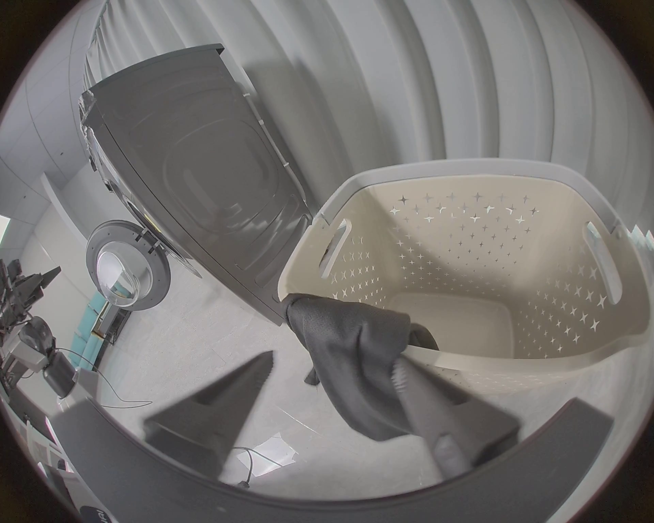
In the comparison between point (193, 365) and point (385, 139), the closer to the camera is point (385, 139).
From the viewpoint of this photo, point (187, 352) is 0.677 m away.
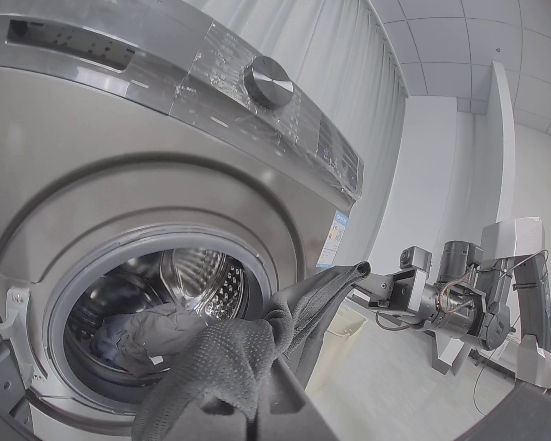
In the comparison between point (134, 232) and point (74, 204), the closer to the camera is point (74, 204).
From the viewpoint of this photo, point (141, 163) is 0.142 m away.
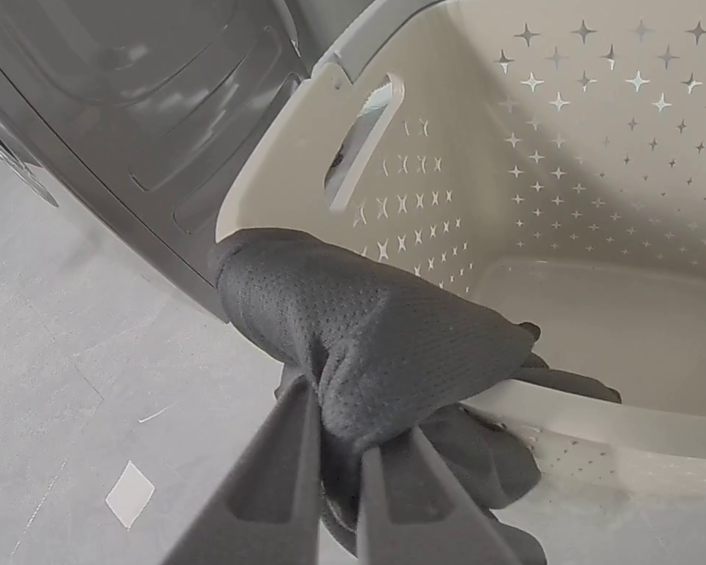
In the comparison between point (151, 424) and point (647, 215), the closer to the camera is point (647, 215).
From the viewpoint of this photo, point (90, 36) is 0.266 m away.
